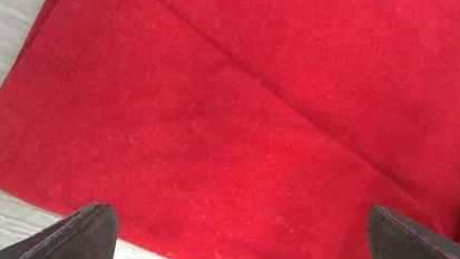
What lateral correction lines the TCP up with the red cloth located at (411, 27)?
12.0cm to the right
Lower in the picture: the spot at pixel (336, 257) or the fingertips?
The spot at pixel (336, 257)
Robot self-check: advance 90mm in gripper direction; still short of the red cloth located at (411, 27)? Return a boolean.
True
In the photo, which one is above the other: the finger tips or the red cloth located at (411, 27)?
The red cloth located at (411, 27)
